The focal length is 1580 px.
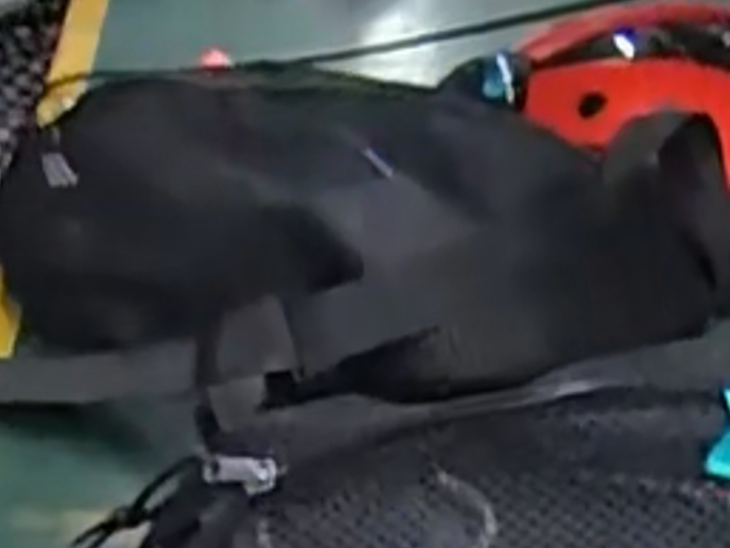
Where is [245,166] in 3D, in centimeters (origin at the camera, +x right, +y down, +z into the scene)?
(-4.7, -4.3, 62.5)

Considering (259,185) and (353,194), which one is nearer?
(353,194)

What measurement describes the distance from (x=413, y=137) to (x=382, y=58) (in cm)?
15.9

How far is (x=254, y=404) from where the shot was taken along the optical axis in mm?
534

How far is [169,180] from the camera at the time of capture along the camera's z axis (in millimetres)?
658

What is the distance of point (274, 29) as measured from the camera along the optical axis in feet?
2.96

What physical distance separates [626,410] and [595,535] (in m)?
0.04

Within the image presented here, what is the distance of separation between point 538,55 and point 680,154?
0.13 metres

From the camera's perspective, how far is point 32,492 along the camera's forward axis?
530 mm

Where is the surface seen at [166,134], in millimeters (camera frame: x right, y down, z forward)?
(-80, -56, 637)

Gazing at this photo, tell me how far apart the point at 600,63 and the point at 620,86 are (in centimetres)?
1.4

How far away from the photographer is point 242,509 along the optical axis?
448mm

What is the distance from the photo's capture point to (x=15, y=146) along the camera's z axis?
3.057ft

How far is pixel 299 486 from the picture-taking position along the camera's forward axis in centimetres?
45.1

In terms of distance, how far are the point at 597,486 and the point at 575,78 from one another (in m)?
0.25

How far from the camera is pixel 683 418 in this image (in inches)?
17.55

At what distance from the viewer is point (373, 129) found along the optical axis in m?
0.57

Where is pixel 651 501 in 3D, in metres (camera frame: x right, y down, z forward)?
(0.081, 0.064, 0.451)

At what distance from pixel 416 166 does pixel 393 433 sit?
0.454 ft
